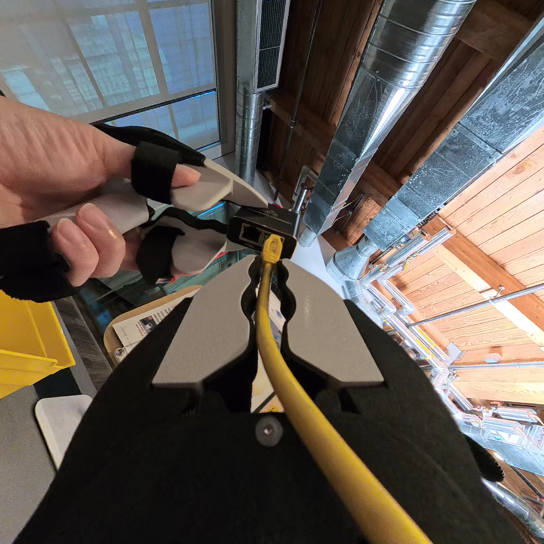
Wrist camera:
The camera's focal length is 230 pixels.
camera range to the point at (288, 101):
2.81 m
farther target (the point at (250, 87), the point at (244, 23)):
The point at (250, 87)
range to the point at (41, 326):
0.35 m
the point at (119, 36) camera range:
2.06 m
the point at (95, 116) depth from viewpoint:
2.38 m
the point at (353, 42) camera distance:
2.10 m
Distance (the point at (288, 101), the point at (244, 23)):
0.98 m
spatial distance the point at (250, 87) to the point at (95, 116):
1.64 m
